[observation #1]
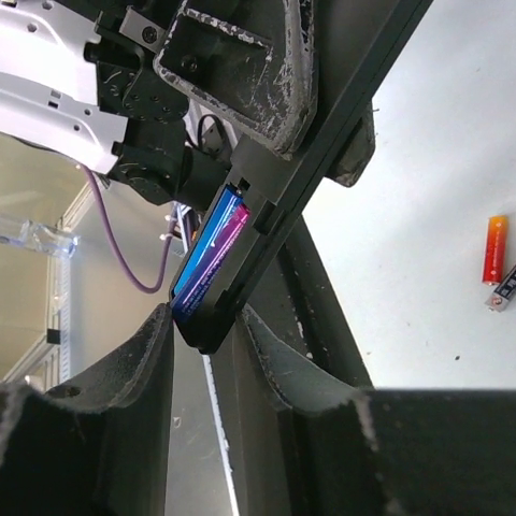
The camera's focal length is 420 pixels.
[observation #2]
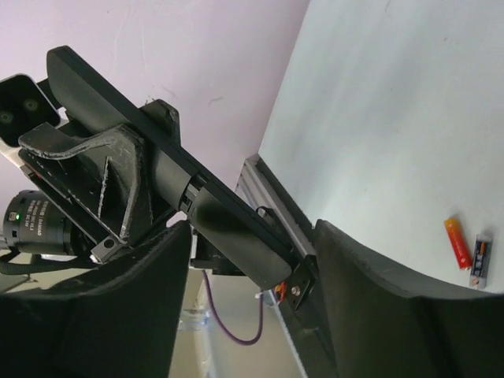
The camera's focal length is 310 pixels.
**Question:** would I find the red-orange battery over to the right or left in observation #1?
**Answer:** right

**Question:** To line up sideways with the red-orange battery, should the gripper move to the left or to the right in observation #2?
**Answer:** right

